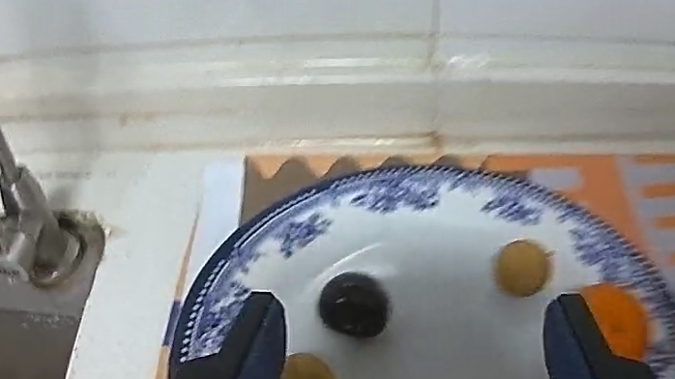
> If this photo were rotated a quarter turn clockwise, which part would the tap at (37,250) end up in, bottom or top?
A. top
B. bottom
A
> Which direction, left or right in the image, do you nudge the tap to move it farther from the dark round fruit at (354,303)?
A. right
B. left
B
